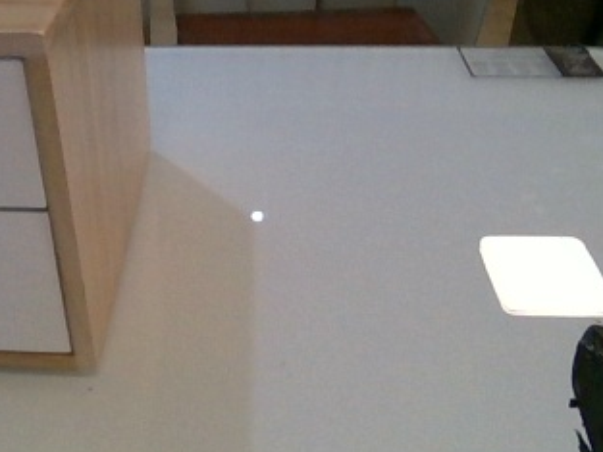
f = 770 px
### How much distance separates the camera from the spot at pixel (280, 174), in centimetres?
roughly 64.8 centimetres

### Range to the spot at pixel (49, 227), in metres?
roughly 0.374 metres

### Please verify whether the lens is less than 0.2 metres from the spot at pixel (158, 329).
no

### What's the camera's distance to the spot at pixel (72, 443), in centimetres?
roughly 41.1 centimetres

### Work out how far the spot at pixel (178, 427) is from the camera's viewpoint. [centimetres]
roughly 42.9 centimetres

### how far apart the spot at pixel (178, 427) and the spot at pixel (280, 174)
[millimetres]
roughly 274 millimetres

